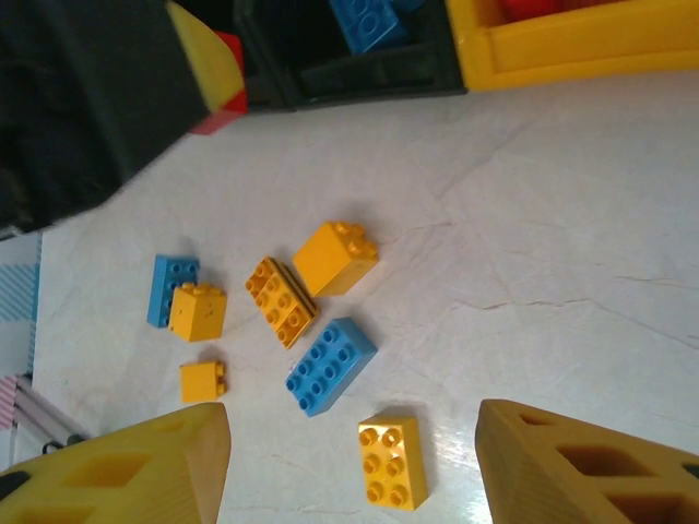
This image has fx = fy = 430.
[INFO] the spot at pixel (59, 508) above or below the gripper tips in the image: below
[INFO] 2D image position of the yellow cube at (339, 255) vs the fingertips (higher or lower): higher
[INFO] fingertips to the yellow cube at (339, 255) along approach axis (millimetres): 166
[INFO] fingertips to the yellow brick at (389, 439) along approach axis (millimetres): 111
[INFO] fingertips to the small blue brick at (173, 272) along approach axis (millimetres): 264
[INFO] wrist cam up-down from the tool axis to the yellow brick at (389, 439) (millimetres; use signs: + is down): +130
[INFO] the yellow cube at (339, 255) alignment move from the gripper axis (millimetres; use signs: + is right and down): (-6, +38)
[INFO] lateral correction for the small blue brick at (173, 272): left
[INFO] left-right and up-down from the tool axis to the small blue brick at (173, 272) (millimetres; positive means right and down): (-152, +100)
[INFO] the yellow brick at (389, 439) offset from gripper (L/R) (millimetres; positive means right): +24
